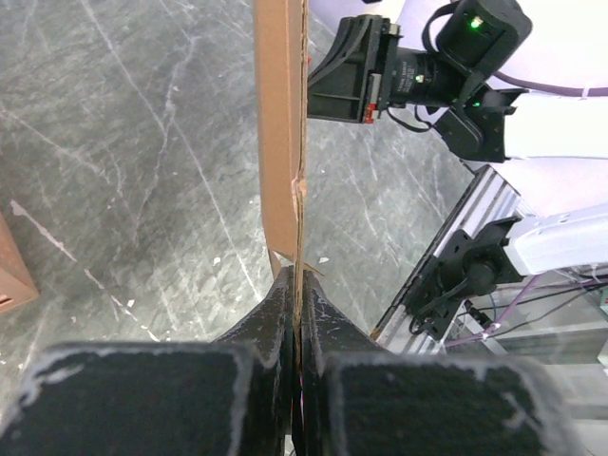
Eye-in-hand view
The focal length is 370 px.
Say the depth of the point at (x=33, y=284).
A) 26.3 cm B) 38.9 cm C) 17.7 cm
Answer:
B
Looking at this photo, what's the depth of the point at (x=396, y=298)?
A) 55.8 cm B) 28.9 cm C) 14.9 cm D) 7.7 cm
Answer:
A
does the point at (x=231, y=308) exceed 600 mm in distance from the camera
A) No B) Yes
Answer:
A
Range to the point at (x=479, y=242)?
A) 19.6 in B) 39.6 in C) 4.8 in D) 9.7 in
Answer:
A
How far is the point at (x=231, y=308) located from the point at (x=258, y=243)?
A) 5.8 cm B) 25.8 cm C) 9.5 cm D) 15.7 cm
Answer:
C
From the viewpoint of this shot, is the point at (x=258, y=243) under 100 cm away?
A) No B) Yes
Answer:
B
